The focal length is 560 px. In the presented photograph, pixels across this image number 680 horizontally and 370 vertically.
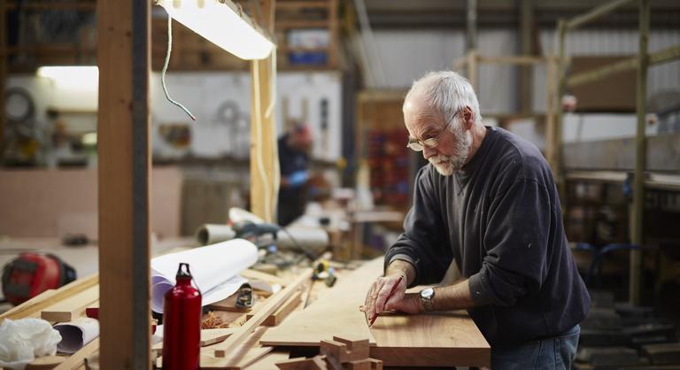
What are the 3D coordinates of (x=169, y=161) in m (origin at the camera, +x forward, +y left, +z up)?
(9.62, 2.90, 0.40)

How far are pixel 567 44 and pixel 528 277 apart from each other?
441 inches

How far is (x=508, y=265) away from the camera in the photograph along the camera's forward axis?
1918mm

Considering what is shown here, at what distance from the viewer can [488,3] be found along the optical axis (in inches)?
465

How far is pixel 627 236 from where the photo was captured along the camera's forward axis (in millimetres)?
6309

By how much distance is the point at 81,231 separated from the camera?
8578mm

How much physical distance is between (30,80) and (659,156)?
32.1 ft

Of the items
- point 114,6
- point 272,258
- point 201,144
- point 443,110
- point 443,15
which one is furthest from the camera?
point 443,15

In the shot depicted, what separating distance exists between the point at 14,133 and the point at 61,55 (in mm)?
1588

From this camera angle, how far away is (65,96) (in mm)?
9703

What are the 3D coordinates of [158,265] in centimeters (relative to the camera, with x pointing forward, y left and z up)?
(208, 67, -30)

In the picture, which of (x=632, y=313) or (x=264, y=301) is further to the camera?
(x=632, y=313)

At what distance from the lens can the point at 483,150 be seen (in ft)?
7.18

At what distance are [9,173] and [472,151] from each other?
29.1 ft

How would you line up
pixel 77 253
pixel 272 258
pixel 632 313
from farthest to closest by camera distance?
pixel 77 253 > pixel 632 313 > pixel 272 258

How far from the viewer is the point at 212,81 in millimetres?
9805

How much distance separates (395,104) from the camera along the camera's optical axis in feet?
34.4

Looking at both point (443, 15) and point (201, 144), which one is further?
point (443, 15)

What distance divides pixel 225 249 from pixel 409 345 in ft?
3.58

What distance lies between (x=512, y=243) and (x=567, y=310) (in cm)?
40

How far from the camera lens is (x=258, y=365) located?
166 centimetres

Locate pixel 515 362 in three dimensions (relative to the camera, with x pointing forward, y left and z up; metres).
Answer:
(2.08, -0.65, -0.65)

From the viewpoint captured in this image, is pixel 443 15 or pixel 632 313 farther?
pixel 443 15
